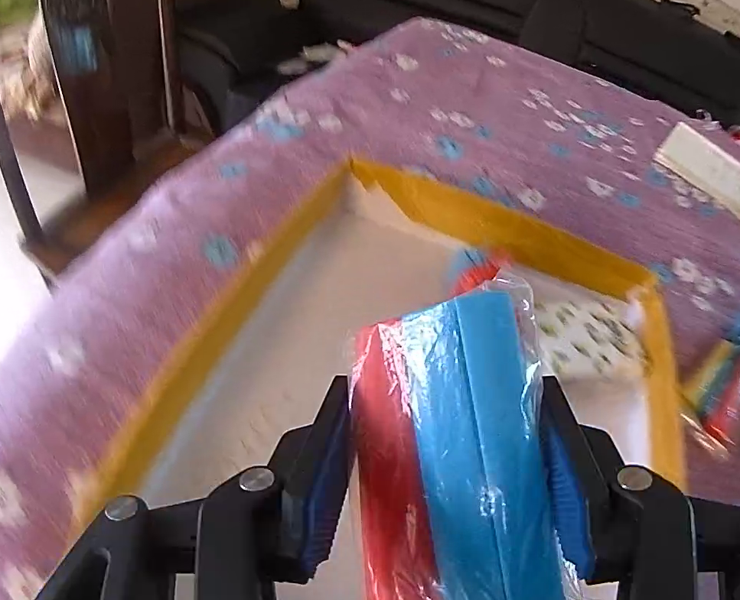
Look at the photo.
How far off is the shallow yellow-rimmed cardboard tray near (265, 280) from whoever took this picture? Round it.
Roughly 25 cm.
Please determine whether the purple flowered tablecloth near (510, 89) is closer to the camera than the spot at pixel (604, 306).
No.
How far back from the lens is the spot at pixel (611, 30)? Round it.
Roughly 119 cm.
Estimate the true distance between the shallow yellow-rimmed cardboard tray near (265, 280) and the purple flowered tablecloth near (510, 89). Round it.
Roughly 45 cm.
